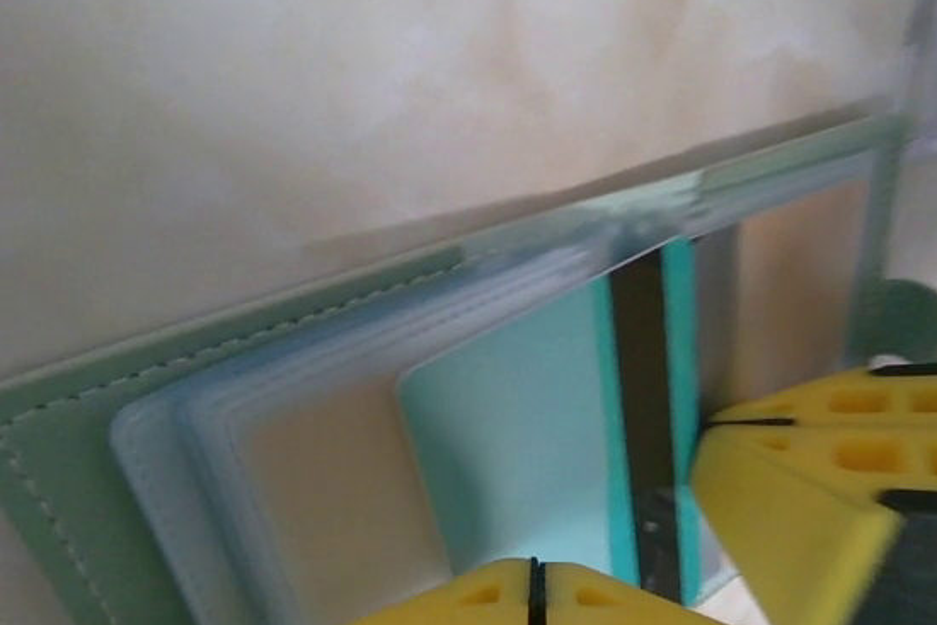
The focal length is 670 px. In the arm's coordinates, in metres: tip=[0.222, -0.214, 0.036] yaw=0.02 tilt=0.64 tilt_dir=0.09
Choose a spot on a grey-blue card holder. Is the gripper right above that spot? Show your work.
Grey-blue card holder: at (68, 447)
Going straight down, the gripper lands at: (470, 525)
Gap right in the picture ≈ -0.048 m
Gap up in the picture ≈ 0.030 m
Picture right, in the arm's axes = (cos(yaw), sin(yaw)) = (cos(0.02), sin(0.02)) = (1.000, 0.020)
Picture up, in the arm's axes = (-sin(yaw), cos(yaw)) = (-0.020, 1.000)
Move = gap right * picture right + gap up * picture up = -0.048 * (1.000, 0.020) + 0.030 * (-0.020, 1.000) = (-0.049, 0.029) m
Goal = tip + move = (0.222, -0.214) + (-0.049, 0.029) = (0.173, -0.185) m
Length of the move = sqrt((-0.049)^2 + 0.029^2) = 0.057 m
Lined up (within 0.02 m)? 0.057 >= 0.02, so no
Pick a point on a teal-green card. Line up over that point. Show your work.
Teal-green card: at (511, 447)
Going straight down, the gripper lands at: (470, 525)
Gap right in the picture ≈ 0.008 m
Gap up in the picture ≈ 0.012 m
Picture right, in the arm's axes = (cos(yaw), sin(yaw)) = (cos(0.02), sin(0.02)) = (1.000, 0.020)
Picture up, in the arm's axes = (-sin(yaw), cos(yaw)) = (-0.020, 1.000)
Move = gap right * picture right + gap up * picture up = 0.008 * (1.000, 0.020) + 0.012 * (-0.020, 1.000) = (0.008, 0.012) m
Goal = tip + move = (0.222, -0.214) + (0.008, 0.012) = (0.230, -0.202) m
Length of the move = sqrt(0.008^2 + 0.012^2) = 0.014 m
Lined up to begin with (within 0.02 m)? 0.014 < 0.02, so yes
